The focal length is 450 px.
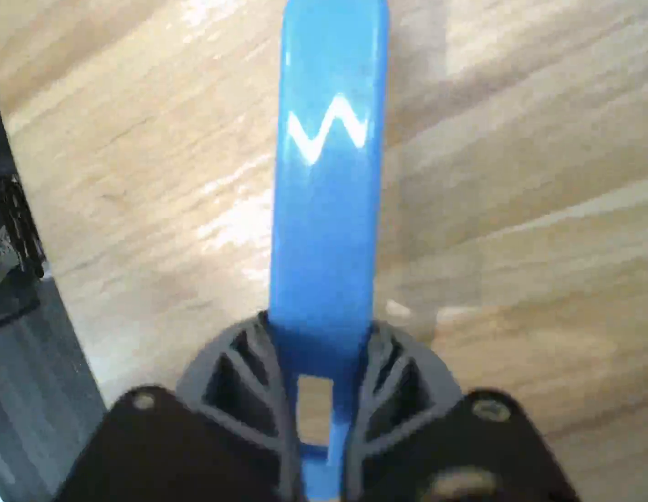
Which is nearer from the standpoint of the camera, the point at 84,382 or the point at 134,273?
the point at 134,273

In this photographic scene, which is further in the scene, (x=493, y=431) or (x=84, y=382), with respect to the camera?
(x=84, y=382)

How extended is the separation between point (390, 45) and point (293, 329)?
0.077 m

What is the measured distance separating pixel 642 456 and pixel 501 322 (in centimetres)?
6.5

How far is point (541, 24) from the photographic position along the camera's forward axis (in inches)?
3.95

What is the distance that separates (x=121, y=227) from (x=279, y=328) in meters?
0.075

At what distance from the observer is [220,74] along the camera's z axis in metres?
0.124

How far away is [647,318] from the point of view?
11.5 cm

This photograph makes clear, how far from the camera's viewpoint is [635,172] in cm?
10.5

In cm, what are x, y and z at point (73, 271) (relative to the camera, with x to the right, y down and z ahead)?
(-9.4, 0.9, 16.1)

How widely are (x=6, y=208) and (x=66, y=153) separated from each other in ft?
2.158

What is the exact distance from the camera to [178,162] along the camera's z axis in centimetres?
13.6

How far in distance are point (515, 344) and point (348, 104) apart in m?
0.083

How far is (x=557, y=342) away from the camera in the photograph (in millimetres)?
123

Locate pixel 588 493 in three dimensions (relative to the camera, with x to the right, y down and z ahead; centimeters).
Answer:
(8.4, 7.9, 13.4)

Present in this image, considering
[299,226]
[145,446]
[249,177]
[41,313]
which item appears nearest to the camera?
[145,446]

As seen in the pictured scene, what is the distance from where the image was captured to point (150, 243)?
0.147 meters

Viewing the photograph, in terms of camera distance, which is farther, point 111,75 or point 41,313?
point 41,313

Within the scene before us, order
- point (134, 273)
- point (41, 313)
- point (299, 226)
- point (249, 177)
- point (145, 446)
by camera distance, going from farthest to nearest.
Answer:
1. point (41, 313)
2. point (134, 273)
3. point (249, 177)
4. point (299, 226)
5. point (145, 446)

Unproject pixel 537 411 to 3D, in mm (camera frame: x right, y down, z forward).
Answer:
(63, 48, 130)

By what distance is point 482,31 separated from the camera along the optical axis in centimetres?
10.4

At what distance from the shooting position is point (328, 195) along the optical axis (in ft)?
0.324

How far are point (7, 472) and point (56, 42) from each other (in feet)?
6.524
